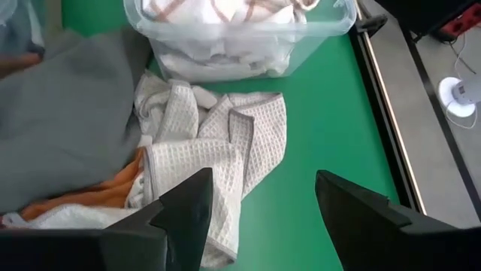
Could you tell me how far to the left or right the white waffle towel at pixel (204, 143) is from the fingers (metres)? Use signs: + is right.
-0.063
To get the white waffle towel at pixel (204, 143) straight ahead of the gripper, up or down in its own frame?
down
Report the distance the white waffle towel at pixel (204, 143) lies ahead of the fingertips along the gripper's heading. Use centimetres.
19.7
